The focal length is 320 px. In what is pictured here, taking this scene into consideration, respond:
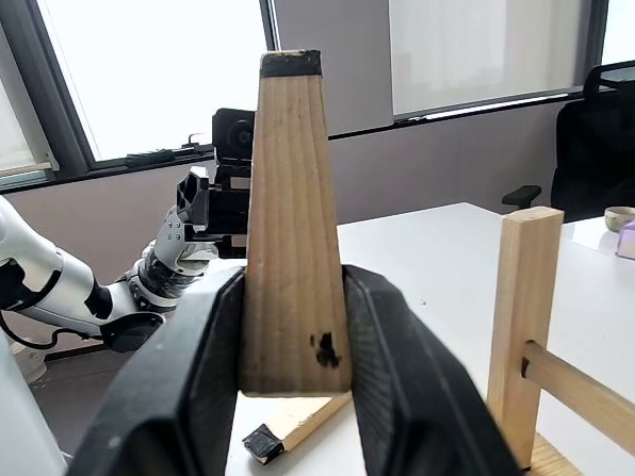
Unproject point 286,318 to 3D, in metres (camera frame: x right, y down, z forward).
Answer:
(-0.008, 0.021, 0.084)

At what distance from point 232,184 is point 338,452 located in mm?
281

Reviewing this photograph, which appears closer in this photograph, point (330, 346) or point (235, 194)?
point (330, 346)

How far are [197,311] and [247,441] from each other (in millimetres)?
321

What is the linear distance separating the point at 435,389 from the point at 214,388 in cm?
4.2

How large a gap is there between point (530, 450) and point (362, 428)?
0.28 meters

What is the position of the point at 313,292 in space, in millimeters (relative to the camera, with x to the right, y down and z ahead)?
(-1, 15, 88)

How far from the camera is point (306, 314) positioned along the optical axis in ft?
0.28

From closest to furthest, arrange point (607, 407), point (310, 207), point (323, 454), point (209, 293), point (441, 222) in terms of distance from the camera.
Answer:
point (209, 293) < point (310, 207) < point (607, 407) < point (323, 454) < point (441, 222)

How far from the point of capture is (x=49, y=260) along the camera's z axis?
29.9cm

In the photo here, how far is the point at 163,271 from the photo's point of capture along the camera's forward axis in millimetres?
354

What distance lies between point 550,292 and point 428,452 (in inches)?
8.89

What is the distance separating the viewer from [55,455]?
0.799 feet

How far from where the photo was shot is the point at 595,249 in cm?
62.1

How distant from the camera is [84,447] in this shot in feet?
0.15

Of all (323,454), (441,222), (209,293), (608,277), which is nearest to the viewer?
(209,293)

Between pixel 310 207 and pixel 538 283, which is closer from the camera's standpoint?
pixel 310 207

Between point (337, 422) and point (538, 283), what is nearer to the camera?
point (538, 283)

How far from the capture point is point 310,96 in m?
0.13

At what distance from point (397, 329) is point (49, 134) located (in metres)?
1.69

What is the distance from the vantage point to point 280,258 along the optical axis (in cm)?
9.4

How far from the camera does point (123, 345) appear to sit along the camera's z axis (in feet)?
1.19

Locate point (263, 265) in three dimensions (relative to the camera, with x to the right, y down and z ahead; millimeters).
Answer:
(-16, 8, 93)
